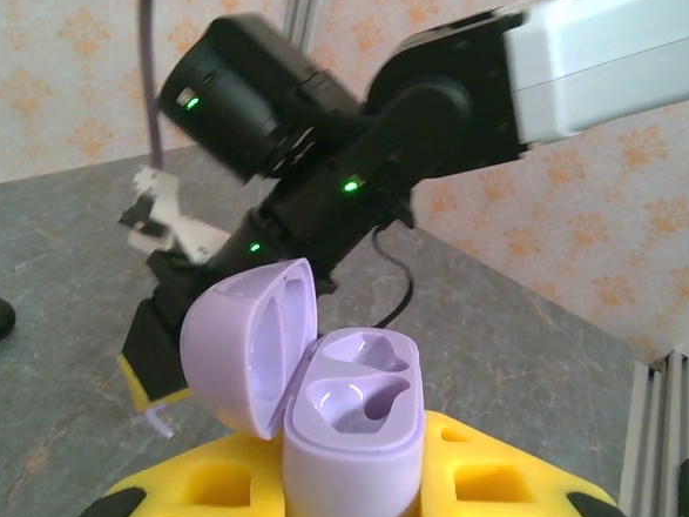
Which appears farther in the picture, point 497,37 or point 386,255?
point 386,255

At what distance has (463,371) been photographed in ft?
1.57

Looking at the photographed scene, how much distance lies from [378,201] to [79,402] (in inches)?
10.90

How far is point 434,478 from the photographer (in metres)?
0.07

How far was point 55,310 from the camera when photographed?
402 mm

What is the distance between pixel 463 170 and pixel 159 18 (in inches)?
21.91

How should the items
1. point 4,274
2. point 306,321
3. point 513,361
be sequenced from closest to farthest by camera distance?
1. point 306,321
2. point 4,274
3. point 513,361

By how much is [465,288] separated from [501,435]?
22.7 centimetres

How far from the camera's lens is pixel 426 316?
53.8 cm

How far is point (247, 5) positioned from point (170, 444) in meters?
0.63

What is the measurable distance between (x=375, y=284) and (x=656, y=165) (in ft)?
1.24

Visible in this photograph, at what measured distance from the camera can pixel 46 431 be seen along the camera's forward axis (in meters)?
0.32

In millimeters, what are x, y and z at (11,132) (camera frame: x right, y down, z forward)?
(-376, -142, 522)

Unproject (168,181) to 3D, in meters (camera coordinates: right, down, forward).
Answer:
(-0.114, -0.050, 0.301)

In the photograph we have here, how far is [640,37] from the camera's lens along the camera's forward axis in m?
0.18

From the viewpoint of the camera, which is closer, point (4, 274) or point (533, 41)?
point (533, 41)

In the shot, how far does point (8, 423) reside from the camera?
12.32 inches

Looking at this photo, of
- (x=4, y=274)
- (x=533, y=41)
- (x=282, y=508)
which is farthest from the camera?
(x=4, y=274)

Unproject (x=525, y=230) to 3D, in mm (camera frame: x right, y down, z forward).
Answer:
(269, -41, 685)

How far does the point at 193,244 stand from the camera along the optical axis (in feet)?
0.92

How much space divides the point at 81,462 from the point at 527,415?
1.263 feet

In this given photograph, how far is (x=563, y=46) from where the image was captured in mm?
181

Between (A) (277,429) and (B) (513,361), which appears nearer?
(A) (277,429)
